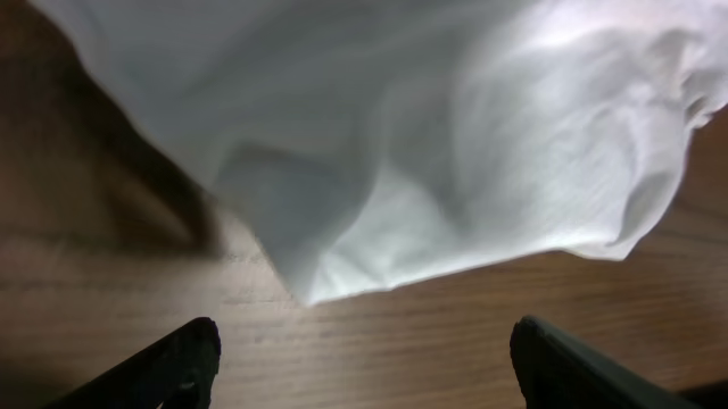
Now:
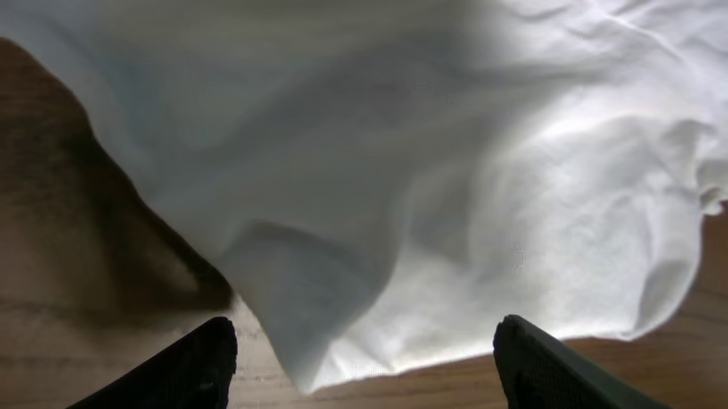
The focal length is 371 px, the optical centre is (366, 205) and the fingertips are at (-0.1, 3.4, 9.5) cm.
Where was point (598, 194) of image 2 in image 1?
[579, 108]
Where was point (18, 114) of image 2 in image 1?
[13, 54]
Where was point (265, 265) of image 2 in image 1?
[254, 186]
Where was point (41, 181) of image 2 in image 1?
[43, 116]
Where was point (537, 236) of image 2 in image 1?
[517, 151]
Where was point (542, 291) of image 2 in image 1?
[523, 204]
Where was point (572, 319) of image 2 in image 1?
[553, 231]
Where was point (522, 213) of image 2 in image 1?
[501, 129]
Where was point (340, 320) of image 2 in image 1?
[329, 235]
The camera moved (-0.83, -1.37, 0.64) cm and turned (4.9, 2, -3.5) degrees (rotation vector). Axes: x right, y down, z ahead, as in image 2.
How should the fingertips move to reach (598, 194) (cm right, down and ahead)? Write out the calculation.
Same point in image 1: (579, 108)
Lens distortion: small
Corrected for the turn = (579, 108) rotated by (-4.9, -2, 3.5) degrees = (563, 155)
Parallax in y = 155 - 194 = -39 px
Pixels from centre = 155 - 205 = -50 px
Depth = (focal length * move down - pixels from centre * move ahead) / parallax = (371 * (-1.37) - (-50) * 0.64) / (-39) = (-508.27 - (-32)) / (-39) = -476.27 / (-39) = 12.2 cm
Right of the camera = (x - centre x) * depth / focal length = (598 - 366) * 12.2 / 371 = 7.6 cm
Down from the camera = (y - centre y) * depth / focal length = (194 - 205) * 12.2 / 371 = -0.4 cm
Offset = (right, down, depth) - fingertips = (7.6, -0.4, 12.2) - (-0.1, 3.4, 9.5) = (7.7, -3.8, 2.7) cm
Would closing now pinch that exact spot? no
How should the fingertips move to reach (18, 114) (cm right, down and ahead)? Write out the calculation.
Same point in image 1: (13, 54)
Lens distortion: small
Corrected for the turn = (13, 54) rotated by (-4.9, -2, 3.5) degrees = (9, 64)
Parallax in y = 64 - 114 = -50 px
Pixels from centre = 64 - 205 = -141 px
Depth = (focal length * move down - pixels from centre * move ahead) / parallax = (371 * (-1.37) - (-141) * 0.64) / (-50) = (-508.27 - (-90.24)) / (-50) = -418.03 / (-50) = 8.4 cm
Right of the camera ~ -8.0 cm
Down from the camera ~ -2.1 cm
Offset = (right, down, depth) - fingertips = (-8.0, -2.1, 8.4) - (-0.1, 3.4, 9.5) = (-7.9, -5.5, -1.1) cm
Would closing now pinch that exact spot? no
